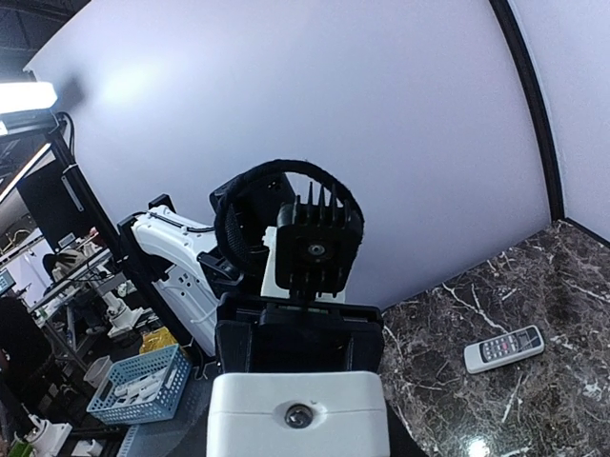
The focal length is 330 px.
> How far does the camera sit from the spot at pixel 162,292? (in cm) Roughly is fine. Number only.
75
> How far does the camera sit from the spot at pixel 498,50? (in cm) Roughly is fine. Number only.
53
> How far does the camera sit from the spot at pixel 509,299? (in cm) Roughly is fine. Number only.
52
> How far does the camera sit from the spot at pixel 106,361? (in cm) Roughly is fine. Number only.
267
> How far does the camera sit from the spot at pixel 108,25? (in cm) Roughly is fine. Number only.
52
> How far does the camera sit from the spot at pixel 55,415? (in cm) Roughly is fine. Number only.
192
